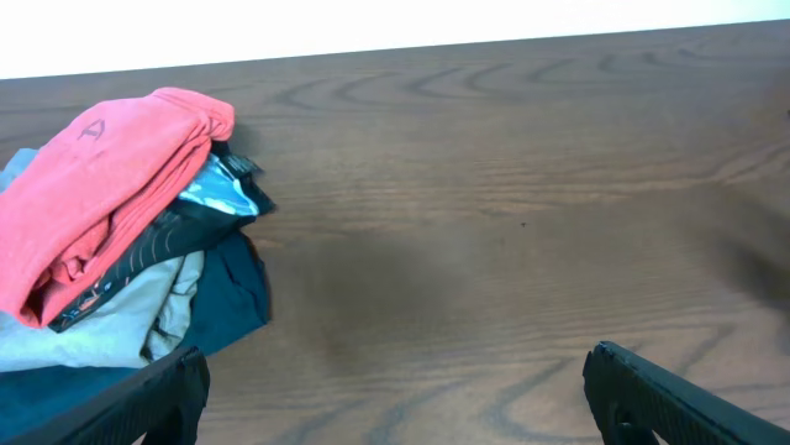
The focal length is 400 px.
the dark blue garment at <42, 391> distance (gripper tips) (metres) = 0.400
